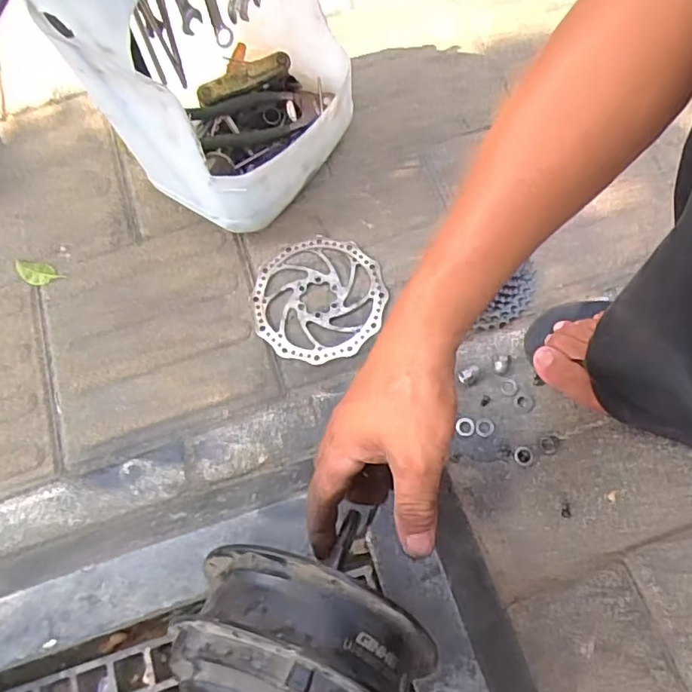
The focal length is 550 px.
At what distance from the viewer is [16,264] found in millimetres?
649

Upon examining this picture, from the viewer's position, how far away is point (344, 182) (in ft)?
2.20

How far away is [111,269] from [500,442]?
1.568 feet

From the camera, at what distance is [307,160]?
1.954 ft

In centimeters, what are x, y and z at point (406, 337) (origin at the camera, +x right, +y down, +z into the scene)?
(3.6, -0.5, 32.4)

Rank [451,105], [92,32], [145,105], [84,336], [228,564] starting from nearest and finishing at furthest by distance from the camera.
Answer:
1. [228,564]
2. [92,32]
3. [145,105]
4. [84,336]
5. [451,105]

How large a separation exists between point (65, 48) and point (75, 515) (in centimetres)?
43.3

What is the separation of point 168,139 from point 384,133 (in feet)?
0.93

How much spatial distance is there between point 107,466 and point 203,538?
0.15 metres

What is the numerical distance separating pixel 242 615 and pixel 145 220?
0.51 m

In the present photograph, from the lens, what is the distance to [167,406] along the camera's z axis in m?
0.59

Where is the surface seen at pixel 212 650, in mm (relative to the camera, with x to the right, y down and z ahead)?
(-68, 155, 281)

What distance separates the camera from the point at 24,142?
70.3 cm

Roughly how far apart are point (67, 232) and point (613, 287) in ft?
2.09

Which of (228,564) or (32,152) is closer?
(228,564)

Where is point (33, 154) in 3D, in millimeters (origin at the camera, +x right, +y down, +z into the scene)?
(-394, -241, 696)

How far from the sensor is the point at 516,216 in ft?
1.00

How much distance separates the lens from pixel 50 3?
370 mm

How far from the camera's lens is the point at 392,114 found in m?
0.69

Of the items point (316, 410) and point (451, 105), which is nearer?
point (316, 410)

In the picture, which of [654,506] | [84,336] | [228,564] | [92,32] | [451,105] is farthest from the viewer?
[451,105]

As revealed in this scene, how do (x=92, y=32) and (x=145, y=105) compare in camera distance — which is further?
(x=145, y=105)

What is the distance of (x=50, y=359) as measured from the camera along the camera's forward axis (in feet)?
2.01
